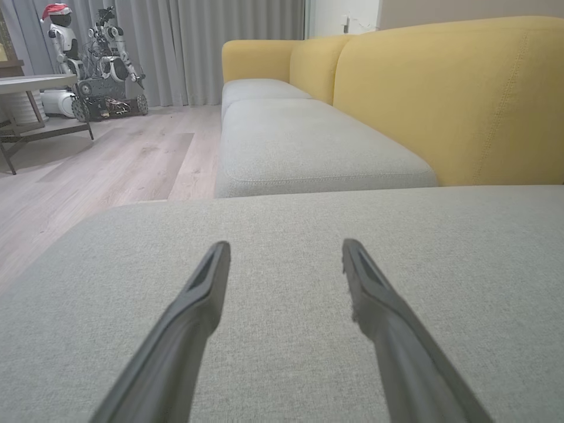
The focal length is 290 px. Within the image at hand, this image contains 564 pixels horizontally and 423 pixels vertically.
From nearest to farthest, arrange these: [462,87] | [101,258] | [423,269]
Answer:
[423,269]
[101,258]
[462,87]

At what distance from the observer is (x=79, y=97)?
2.644 metres

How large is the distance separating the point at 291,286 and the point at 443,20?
1404 millimetres

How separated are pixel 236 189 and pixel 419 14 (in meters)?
1.330

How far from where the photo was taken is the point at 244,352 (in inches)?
9.00

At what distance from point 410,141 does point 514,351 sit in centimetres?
77.9

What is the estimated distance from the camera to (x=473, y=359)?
221 millimetres

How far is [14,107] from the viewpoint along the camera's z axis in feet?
8.200

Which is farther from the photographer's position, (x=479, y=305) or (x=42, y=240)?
(x=42, y=240)

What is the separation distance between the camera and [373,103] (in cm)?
114.2

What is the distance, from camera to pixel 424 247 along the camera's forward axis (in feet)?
1.115

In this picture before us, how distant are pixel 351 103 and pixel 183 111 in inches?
93.98

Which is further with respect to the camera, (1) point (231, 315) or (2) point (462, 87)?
(2) point (462, 87)

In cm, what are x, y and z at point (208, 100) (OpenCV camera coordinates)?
(-90.9, -137.5, 359.8)

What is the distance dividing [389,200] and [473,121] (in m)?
0.387

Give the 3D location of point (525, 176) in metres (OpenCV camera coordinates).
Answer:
(0.596, -0.086, 0.683)

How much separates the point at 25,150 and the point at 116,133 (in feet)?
2.064

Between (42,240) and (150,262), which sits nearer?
(150,262)

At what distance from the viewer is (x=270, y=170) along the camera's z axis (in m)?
0.676

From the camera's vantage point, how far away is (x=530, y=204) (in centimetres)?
45.1

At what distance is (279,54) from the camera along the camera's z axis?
2654 millimetres

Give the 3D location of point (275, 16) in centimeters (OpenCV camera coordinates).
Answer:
(-6.9, -221.8, 330.3)

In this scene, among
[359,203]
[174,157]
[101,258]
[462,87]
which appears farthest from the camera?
[174,157]
